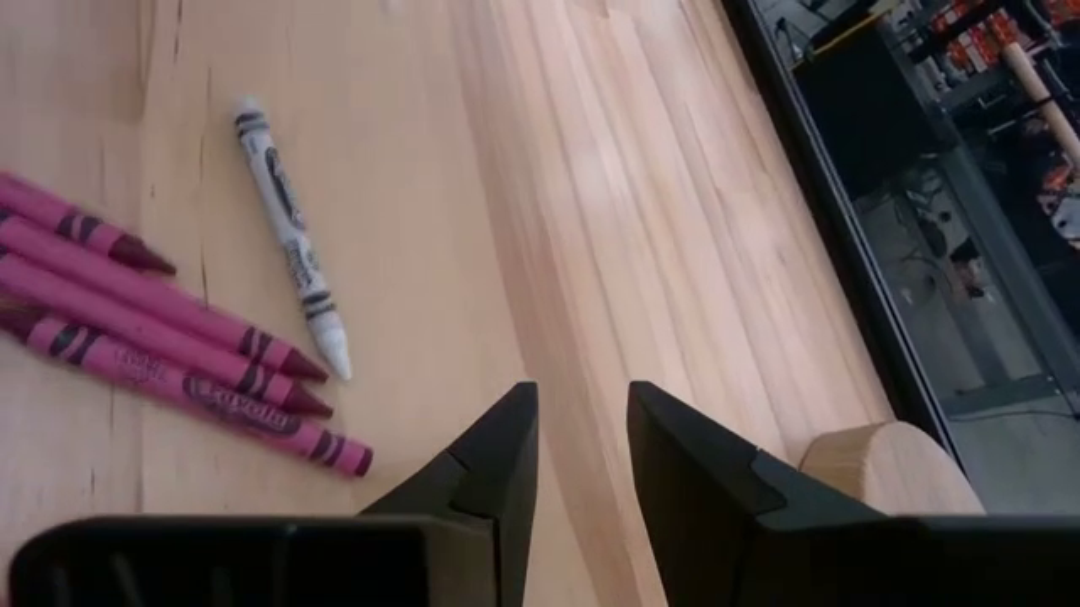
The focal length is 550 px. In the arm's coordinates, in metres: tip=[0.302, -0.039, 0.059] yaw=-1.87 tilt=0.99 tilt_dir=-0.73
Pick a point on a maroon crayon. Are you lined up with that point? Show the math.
Maroon crayon: at (27, 201)
Spot straight below the gripper: (438, 466)
Offset right in the picture ≈ -0.111 m
Offset up in the picture ≈ 0.044 m
Picture right, in the arm's axes = (cos(yaw), sin(yaw)) = (cos(-1.87), sin(-1.87)) = (-0.295, -0.956)
Picture up, in the arm's axes = (-sin(yaw), cos(yaw)) = (0.956, -0.295)
Move = offset right × picture right + offset up × picture up = -0.111 × (-0.295, -0.956) + 0.044 × (0.956, -0.295) = (0.075, 0.093) m
New position = tip + move = (0.302, -0.039) + (0.075, 0.093) = (0.377, 0.054) m
Length of the move = √(0.075² + 0.093²) = 0.119 m
Lined up (within 0.02 m)? 0.119 ≥ 0.02, so no
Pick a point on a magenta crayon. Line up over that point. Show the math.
Magenta crayon: at (27, 241)
Spot straight below the gripper: (438, 466)
Offset right in the picture ≈ -0.108 m
Offset up in the picture ≈ 0.034 m
Picture right, in the arm's axes = (cos(yaw), sin(yaw)) = (cos(-1.87), sin(-1.87)) = (-0.295, -0.956)
Picture up, in the arm's axes = (-sin(yaw), cos(yaw)) = (0.956, -0.295)
Move = offset right × picture right + offset up × picture up = -0.108 × (-0.295, -0.956) + 0.034 × (0.956, -0.295) = (0.064, 0.093) m
New position = tip + move = (0.302, -0.039) + (0.064, 0.093) = (0.366, 0.054) m
Length of the move = √(0.064² + 0.093²) = 0.113 m
Lined up to begin with (within 0.02 m)? 0.113 ≥ 0.02, so no
